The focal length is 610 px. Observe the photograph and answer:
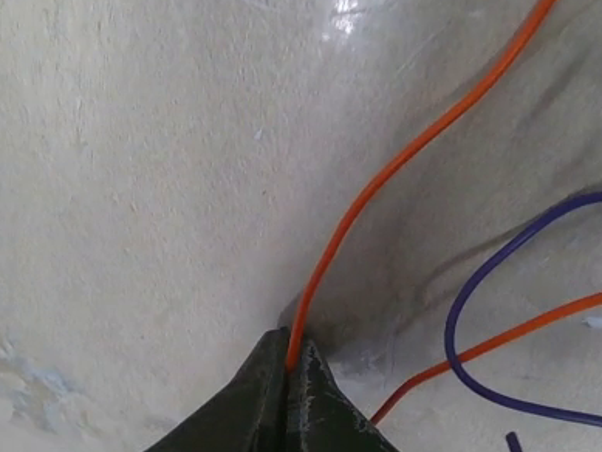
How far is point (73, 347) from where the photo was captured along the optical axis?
18.7cm

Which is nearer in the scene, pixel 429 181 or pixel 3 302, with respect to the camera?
pixel 429 181

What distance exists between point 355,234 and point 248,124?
0.031 meters

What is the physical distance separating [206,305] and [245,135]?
0.171ft

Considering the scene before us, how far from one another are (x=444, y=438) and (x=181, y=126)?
0.328ft

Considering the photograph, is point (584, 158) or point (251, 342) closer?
point (584, 158)

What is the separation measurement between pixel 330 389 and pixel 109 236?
0.252ft

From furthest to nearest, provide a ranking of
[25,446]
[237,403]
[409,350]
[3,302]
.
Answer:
[25,446]
[3,302]
[409,350]
[237,403]

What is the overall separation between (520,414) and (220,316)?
3.01 inches

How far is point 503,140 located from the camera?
103 millimetres

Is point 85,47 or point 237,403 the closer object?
point 237,403

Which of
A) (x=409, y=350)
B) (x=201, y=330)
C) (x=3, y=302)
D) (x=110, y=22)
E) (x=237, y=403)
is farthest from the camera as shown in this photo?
(x=3, y=302)

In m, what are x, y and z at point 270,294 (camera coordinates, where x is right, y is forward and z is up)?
(-0.007, 0.144, -0.016)

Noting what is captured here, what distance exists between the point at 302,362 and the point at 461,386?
0.045m

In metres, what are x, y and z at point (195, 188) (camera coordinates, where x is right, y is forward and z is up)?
(-0.023, 0.134, 0.008)

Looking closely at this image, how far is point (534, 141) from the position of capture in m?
0.101

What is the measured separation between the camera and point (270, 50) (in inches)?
4.29

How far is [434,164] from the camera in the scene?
110mm

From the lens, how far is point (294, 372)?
0.113 m

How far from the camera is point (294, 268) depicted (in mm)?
136

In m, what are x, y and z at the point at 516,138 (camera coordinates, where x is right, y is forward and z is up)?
(0.037, 0.102, 0.015)

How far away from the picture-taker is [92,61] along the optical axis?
4.90 inches

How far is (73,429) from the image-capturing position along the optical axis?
0.219 m
